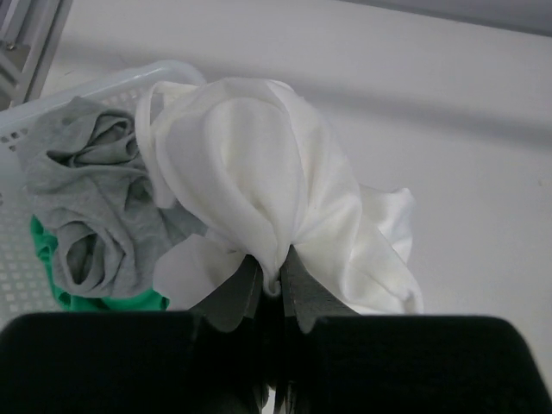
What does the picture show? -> A black gripper holds a crumpled white cloth above a white surface, beside a pale perforated basket with grey and green cloth in it.
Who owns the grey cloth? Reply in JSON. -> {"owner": null, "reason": "can't tell from the photo"}
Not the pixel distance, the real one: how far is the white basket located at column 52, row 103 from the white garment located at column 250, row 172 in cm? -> 31.4
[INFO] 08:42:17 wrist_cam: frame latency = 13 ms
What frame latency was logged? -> 13 ms
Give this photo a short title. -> Gripper Lifting White Cloth
